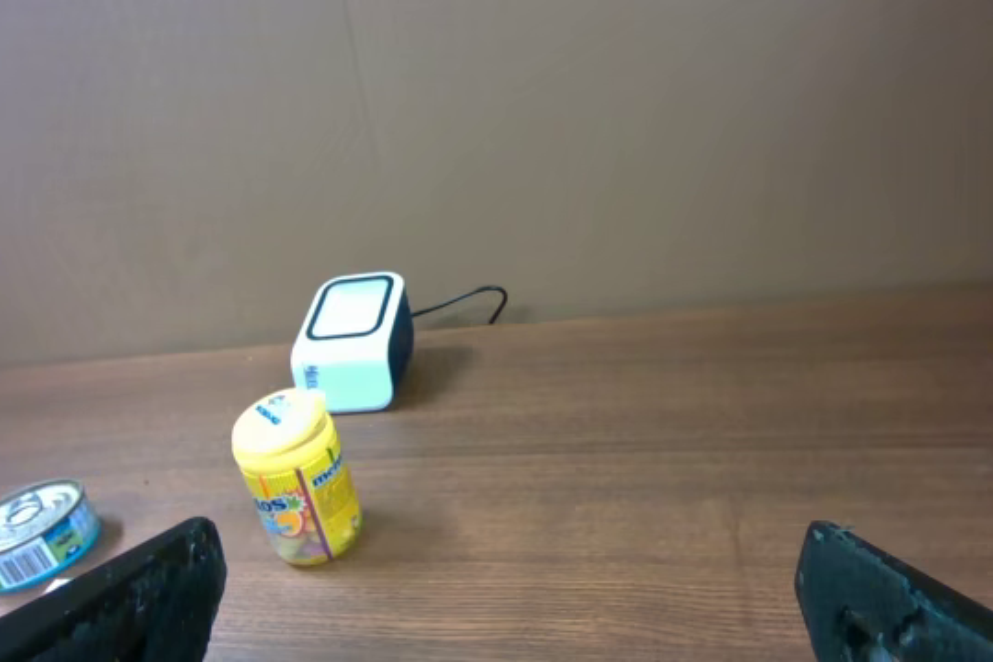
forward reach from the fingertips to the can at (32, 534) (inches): 8.4
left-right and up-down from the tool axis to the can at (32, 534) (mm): 306 to the left; 204 down
